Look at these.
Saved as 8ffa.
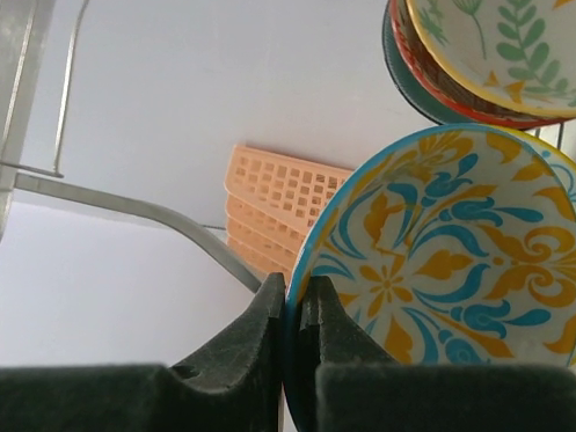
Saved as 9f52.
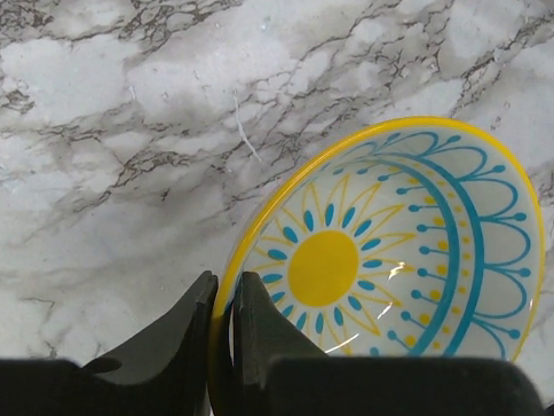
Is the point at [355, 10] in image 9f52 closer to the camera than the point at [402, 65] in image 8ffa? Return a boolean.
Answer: false
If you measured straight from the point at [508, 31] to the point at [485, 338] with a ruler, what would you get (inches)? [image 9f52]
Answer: 9.7 inches
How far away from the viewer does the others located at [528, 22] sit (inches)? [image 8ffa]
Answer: 8.5 inches
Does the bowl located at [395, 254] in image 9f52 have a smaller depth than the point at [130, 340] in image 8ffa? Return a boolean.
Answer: true
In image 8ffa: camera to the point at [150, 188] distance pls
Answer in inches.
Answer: 36.1 inches
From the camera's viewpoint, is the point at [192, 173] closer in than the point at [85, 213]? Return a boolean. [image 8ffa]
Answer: true
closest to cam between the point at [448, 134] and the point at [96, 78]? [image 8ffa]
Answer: the point at [448, 134]
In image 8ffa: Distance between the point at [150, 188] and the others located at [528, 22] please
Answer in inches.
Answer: 31.5 inches
